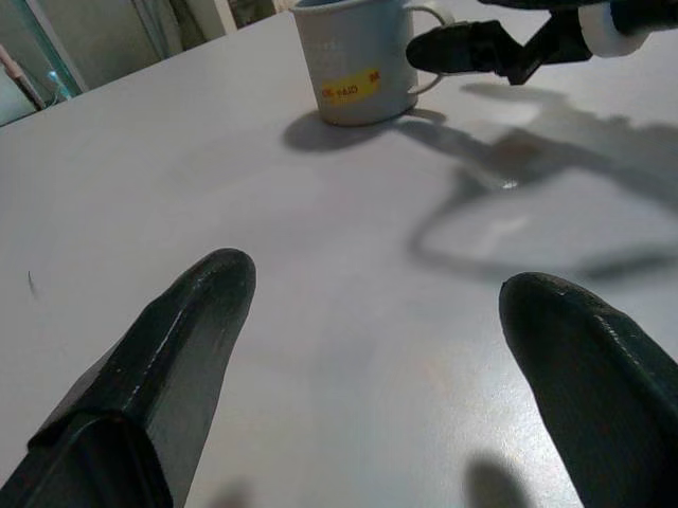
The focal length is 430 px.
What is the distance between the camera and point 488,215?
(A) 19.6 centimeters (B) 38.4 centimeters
(A) 19.6 centimeters
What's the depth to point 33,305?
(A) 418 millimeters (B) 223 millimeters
(B) 223 millimeters
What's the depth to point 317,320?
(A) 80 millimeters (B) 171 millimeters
(B) 171 millimeters
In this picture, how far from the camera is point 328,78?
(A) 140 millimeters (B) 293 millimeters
(B) 293 millimeters
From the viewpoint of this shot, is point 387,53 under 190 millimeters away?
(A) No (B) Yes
(A) No
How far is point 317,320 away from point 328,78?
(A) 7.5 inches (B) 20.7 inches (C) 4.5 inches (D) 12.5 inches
(A) 7.5 inches
